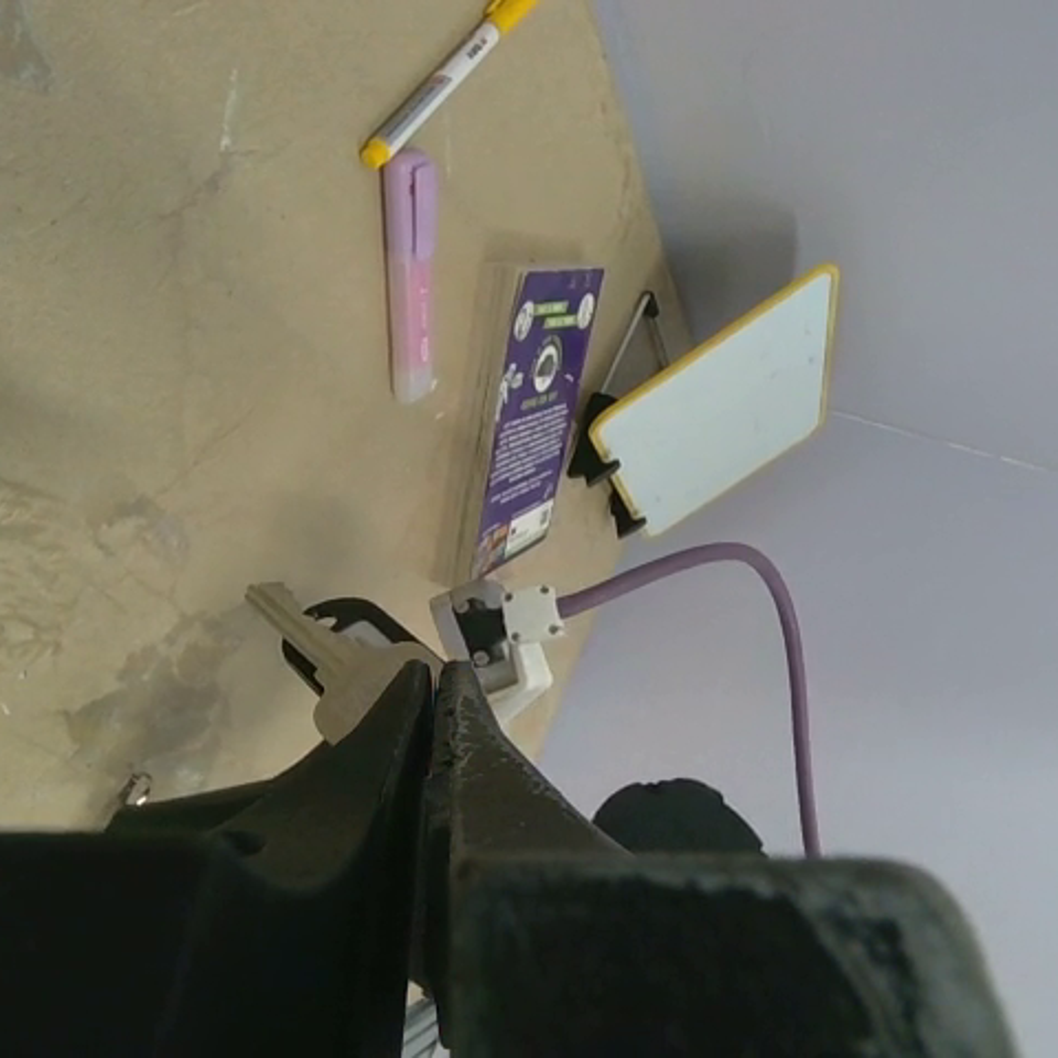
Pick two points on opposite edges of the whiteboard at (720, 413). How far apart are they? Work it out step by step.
Real size: about 21.1 cm
Edge pixels: (615, 483), (832, 339)
Size in pixels = sqrt((832 - 615)^2 + (483 - 339)^2) = 260 px
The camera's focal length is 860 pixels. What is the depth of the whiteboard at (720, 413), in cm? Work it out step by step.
Distance = focal length * real size / size in pixels = 860 * 21.1 / 260 = 69.8 cm
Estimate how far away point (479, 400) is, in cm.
49.4
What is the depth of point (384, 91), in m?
0.355
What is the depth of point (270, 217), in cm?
32.5
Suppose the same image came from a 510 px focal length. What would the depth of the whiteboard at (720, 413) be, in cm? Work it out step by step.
Distance = focal length * real size / size in pixels = 510 * 21.1 / 260 = 41.4 cm
